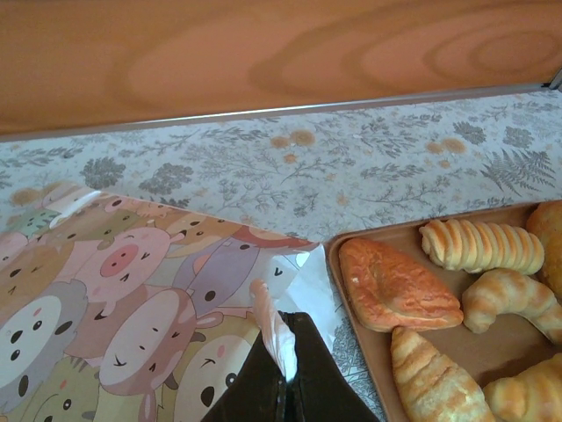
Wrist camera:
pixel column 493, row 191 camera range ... 0.521m
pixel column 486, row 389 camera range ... 0.330m
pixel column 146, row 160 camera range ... 0.495m
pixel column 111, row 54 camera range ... 0.480m
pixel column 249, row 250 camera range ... 0.192m
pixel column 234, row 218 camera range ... 0.446m
